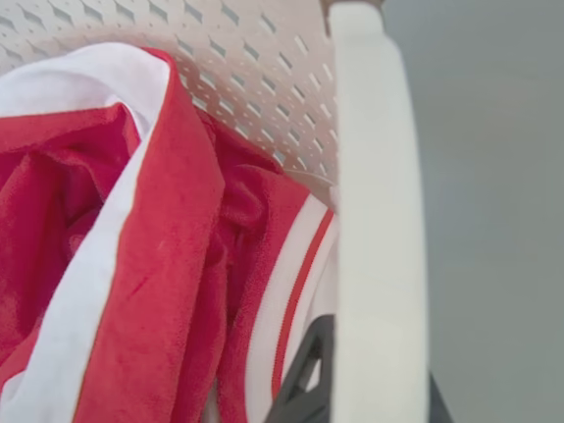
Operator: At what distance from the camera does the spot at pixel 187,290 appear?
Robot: 5.8 inches
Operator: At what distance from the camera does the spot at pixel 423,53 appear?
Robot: 9.4 inches
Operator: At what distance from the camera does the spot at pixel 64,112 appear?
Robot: 6.7 inches
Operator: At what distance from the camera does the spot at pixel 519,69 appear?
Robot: 8.7 inches
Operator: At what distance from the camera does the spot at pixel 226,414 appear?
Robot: 6.4 inches
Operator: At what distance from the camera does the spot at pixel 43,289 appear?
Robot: 7.0 inches
